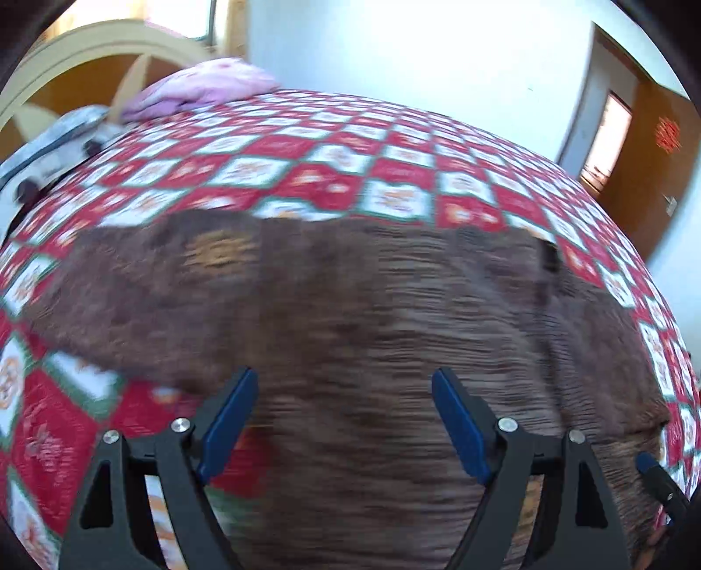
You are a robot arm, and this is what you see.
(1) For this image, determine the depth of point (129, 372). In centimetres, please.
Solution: 11.9 cm
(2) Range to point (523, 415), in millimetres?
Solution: 119 mm
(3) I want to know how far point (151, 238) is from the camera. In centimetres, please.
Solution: 19.1 cm
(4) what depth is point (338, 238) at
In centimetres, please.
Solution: 21.1 cm
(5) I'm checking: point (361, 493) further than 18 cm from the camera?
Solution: no
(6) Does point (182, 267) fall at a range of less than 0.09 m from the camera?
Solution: no
